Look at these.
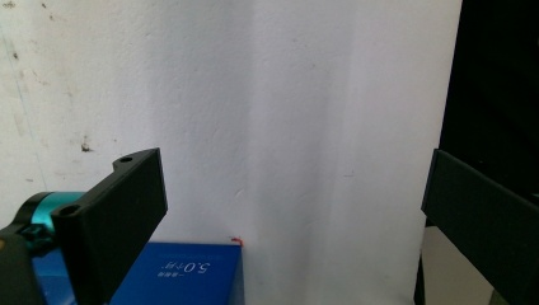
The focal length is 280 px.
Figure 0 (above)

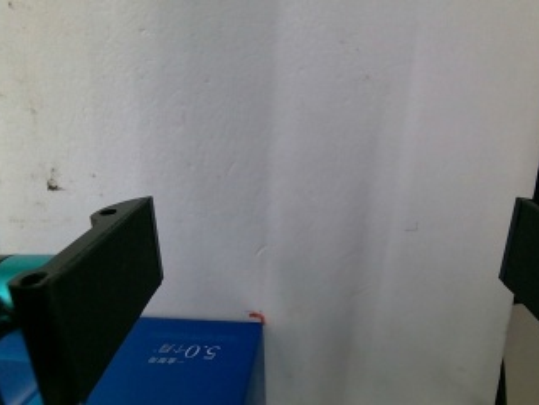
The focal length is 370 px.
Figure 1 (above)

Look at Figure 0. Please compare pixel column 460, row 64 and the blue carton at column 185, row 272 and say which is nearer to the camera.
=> The blue carton at column 185, row 272
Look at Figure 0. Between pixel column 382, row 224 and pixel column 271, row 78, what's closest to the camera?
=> Pixel column 271, row 78
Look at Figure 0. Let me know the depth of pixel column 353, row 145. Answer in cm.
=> 19.8cm
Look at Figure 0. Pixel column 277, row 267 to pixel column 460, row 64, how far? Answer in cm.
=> 26.3cm
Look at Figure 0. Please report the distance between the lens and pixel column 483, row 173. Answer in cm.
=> 7.2cm
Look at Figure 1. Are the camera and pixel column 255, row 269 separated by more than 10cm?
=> Yes
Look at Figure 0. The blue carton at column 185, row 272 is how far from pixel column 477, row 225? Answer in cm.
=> 17.9cm
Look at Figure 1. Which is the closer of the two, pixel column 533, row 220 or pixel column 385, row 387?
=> Pixel column 533, row 220
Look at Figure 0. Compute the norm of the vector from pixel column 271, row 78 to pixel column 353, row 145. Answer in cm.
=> 7.5cm
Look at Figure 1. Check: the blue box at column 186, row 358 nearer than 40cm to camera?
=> Yes
